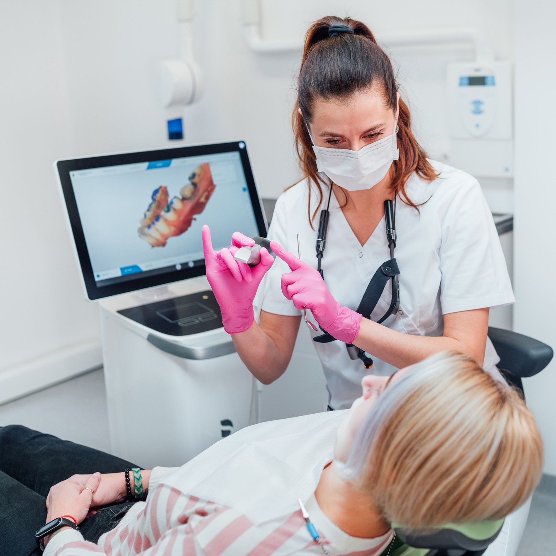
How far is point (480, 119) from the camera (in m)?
1.97
